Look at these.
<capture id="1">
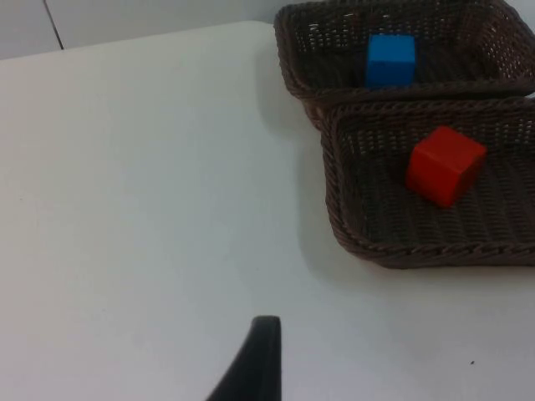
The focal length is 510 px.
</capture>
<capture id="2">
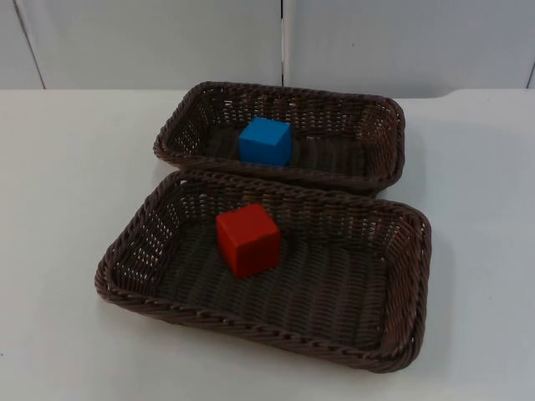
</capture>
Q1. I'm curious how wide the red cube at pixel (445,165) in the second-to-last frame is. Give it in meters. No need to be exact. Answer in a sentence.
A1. The red cube at pixel (445,165) in the second-to-last frame is roughly 0.07 m across.

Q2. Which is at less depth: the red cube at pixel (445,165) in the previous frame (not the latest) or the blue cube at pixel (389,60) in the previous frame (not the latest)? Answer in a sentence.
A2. Looking at the red cube at pixel (445,165) in the previous frame (not the latest) and the blue cube at pixel (389,60) in the previous frame (not the latest), what sits nearer the lens is the red cube.

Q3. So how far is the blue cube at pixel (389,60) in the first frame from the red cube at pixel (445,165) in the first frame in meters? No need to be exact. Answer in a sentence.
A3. Taking depth into account, the blue cube at pixel (389,60) in the first frame and the red cube at pixel (445,165) in the first frame are 0.16 m apart.

